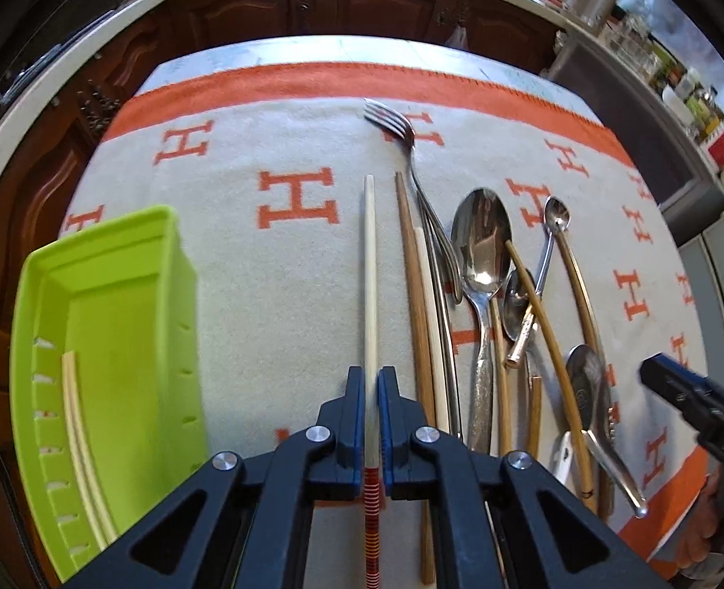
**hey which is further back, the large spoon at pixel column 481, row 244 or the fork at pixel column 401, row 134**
The fork.

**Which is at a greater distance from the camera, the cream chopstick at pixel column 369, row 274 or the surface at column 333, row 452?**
The cream chopstick at pixel column 369, row 274.

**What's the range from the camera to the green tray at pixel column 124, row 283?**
5.2 inches.

